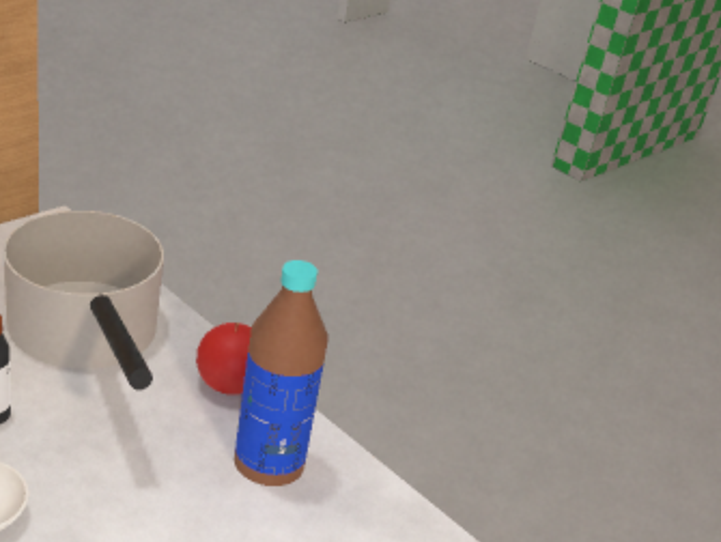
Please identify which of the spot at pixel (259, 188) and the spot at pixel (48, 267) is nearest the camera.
spot at pixel (48, 267)
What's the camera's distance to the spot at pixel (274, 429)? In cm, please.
103.5
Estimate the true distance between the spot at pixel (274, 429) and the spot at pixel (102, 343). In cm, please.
23.8
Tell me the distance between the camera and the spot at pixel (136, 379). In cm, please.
99.1
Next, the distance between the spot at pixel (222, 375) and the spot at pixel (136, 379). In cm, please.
16.0
